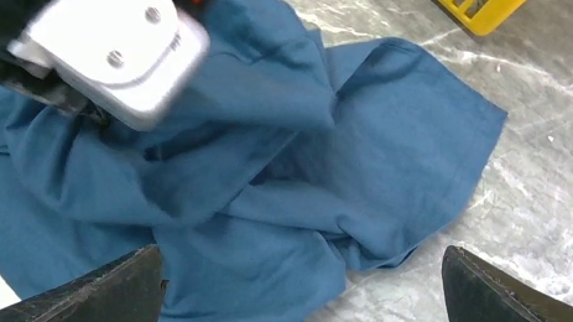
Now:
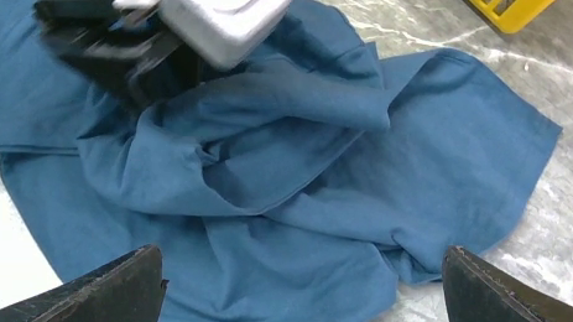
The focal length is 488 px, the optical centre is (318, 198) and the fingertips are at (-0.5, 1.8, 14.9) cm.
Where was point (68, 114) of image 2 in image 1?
[6, 112]
